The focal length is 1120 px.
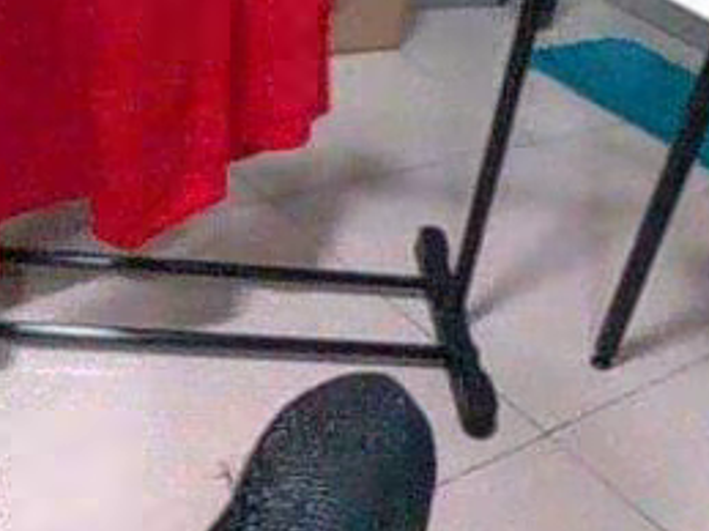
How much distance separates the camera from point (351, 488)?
0.077 meters

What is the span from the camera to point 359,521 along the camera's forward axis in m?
0.074

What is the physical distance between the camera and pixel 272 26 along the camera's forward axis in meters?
1.095

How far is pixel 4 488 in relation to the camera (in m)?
1.014

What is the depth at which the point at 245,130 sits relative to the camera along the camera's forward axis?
115.2 centimetres

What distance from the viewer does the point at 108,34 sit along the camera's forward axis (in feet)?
3.170

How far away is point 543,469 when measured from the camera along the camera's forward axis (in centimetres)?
113.5

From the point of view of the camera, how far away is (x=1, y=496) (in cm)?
100.5

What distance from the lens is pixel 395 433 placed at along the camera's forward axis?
8.7cm
